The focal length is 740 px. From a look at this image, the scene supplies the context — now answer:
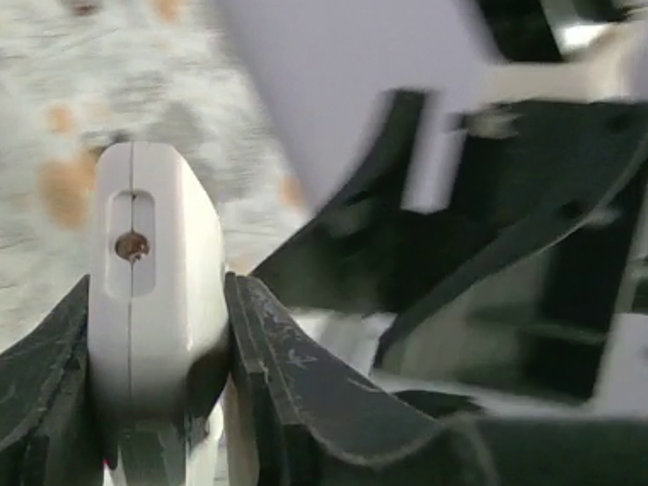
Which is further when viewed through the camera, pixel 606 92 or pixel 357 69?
pixel 357 69

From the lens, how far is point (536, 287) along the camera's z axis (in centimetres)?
25.1

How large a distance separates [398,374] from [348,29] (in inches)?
23.36

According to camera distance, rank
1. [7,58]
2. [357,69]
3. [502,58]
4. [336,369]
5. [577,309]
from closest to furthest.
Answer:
[336,369]
[577,309]
[502,58]
[7,58]
[357,69]

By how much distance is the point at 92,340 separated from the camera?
0.100 meters

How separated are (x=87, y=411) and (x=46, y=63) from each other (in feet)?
1.392

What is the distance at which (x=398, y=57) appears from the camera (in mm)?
757

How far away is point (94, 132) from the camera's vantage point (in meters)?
0.488

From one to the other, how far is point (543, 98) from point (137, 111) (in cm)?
34.2

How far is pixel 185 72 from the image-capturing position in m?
0.647

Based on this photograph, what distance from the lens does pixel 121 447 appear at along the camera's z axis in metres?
0.110

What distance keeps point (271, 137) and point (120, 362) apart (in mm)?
714

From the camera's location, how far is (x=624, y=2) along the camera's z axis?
289 millimetres

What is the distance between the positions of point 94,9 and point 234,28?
26.1 cm

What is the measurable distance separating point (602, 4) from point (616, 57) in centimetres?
2.1

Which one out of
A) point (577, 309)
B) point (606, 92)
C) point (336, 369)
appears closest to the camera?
point (336, 369)

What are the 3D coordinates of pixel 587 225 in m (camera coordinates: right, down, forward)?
(0.082, -0.006, 0.254)

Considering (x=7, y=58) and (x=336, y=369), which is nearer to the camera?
(x=336, y=369)

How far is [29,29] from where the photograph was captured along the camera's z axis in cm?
45.3

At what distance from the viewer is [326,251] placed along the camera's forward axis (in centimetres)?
30.1

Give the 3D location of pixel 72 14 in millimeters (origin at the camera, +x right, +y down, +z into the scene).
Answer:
(-184, -168, 507)

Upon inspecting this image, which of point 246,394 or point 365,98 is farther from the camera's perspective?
point 365,98

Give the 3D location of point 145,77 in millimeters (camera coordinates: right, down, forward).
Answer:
(-146, -135, 578)
